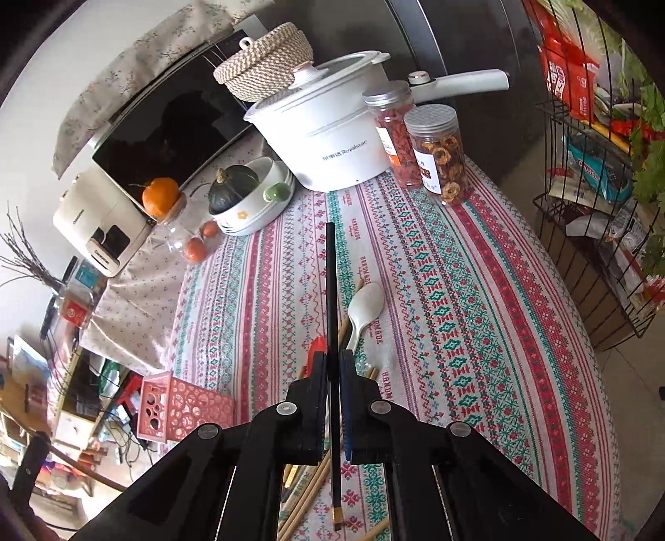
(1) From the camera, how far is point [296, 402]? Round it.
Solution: 8 cm
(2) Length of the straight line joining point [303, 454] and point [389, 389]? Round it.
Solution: 16 cm
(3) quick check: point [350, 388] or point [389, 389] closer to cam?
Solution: point [350, 388]
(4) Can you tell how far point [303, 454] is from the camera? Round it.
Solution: 7 cm
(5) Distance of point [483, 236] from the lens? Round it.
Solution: 24 cm
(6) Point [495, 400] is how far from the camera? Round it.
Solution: 17 cm
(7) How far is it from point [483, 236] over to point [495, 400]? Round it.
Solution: 17 cm
